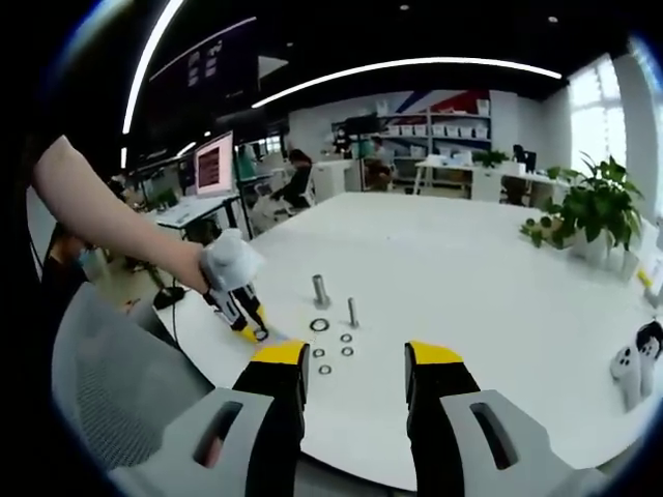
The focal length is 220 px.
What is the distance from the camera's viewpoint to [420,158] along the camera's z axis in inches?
197.41

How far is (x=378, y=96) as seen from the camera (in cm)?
481.0

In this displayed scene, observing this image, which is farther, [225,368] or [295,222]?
[295,222]

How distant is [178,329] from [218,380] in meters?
0.199

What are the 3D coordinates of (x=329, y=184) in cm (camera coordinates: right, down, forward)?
(-34.9, -109.9, 375.9)

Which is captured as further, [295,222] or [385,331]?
[295,222]

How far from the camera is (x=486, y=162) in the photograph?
2.744 metres

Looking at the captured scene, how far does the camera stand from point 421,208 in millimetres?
944

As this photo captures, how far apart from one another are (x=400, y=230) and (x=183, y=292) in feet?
2.338

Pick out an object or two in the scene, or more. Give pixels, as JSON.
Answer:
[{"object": "potted plant", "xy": [588, 212]}]

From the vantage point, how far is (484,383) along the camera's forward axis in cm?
21.9

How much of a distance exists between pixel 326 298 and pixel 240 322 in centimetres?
17.4

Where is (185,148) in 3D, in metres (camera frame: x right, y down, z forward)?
(-4.257, -2.556, 4.065)

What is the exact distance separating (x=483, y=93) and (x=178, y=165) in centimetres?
769.6

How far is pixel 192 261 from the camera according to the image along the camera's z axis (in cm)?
24.8

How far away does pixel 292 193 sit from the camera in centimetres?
248.3

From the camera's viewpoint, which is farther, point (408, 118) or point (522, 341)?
point (408, 118)

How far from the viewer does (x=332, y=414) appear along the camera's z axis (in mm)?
218
